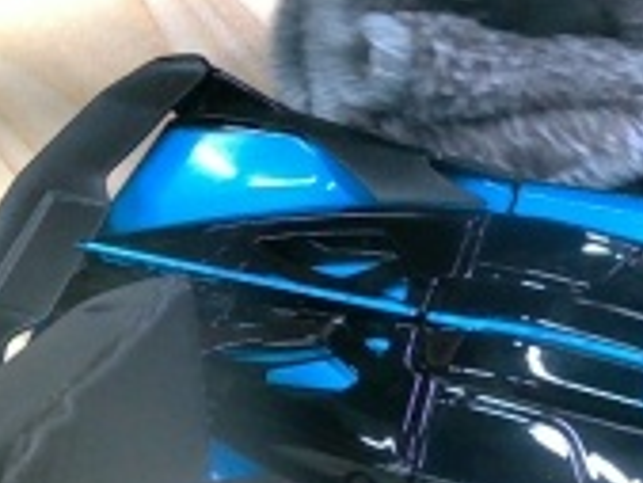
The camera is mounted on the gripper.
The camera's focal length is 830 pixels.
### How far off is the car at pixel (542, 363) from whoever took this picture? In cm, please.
9.1 centimeters

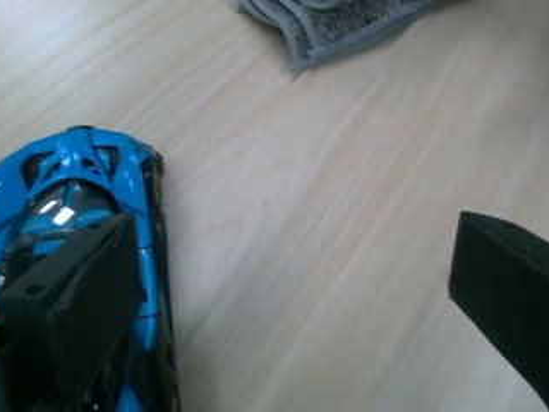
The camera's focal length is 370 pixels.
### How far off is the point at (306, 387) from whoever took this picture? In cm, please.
14.4 centimeters

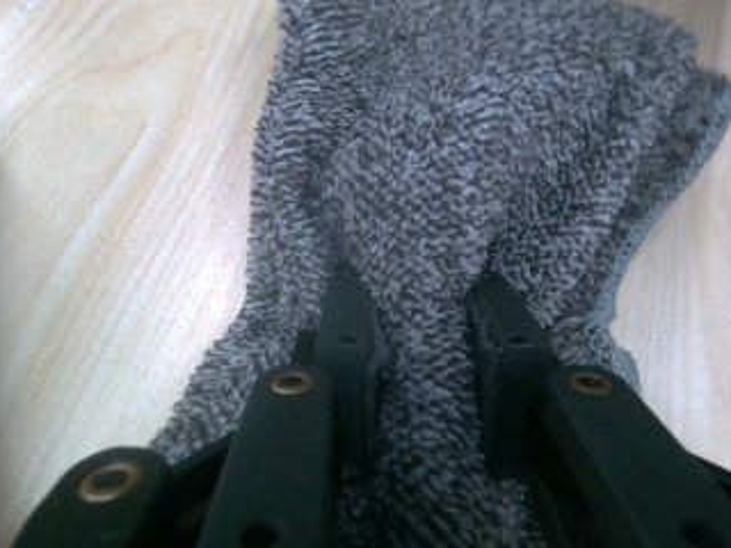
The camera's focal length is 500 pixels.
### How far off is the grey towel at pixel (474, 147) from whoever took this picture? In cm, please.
8.9 centimeters

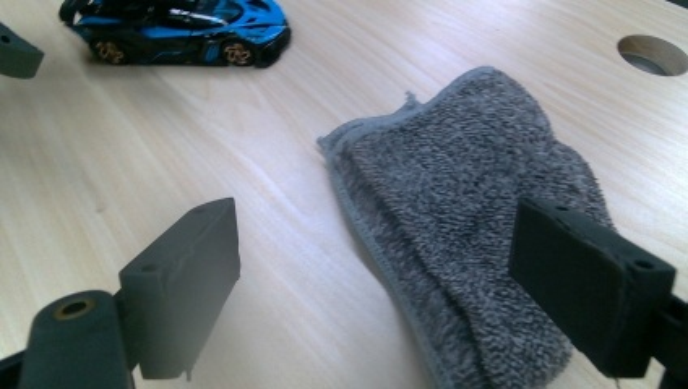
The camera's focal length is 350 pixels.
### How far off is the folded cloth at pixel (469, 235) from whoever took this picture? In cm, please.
15.2 centimeters

